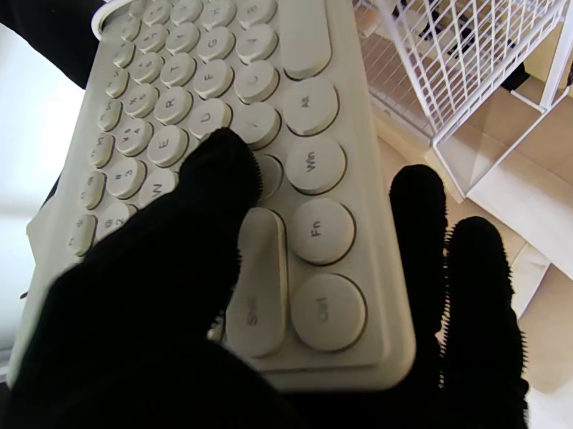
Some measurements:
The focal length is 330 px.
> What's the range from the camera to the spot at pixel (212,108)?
12.6 cm
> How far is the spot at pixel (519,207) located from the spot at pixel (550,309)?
12.1 cm
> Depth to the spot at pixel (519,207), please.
39.0 cm
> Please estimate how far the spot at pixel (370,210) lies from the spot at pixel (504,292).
5.9 cm
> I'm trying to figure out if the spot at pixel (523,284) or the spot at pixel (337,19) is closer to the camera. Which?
the spot at pixel (337,19)
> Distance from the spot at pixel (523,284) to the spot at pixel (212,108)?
42.8 cm
